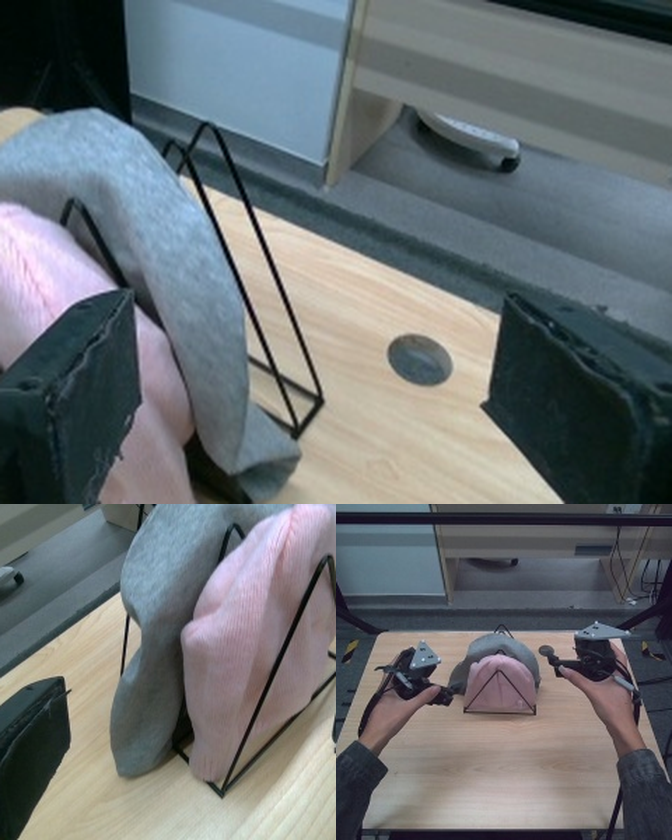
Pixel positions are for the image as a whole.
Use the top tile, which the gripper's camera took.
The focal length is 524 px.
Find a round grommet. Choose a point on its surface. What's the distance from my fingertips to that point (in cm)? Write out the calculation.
Where the fingertips would meet: at (311, 318), depth ≈ 11.2 cm
Round grommet: at (420, 359), depth ≈ 40.1 cm
Ahead = object depth - fingertip depth = 40.1 - 11.2 = 28.9 cm
Right of the fingertips ≈ 10.7 cm
Down from the fingertips ≈ 4.8 cm
Total distance = sqrt(ahead^2 + right^2 + down^2) = sqrt(28.9^2 + 10.7^2 + 4.8^2) = 31.2 cm
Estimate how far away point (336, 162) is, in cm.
155.8
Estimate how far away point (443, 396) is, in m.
0.38
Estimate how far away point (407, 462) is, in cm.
33.8
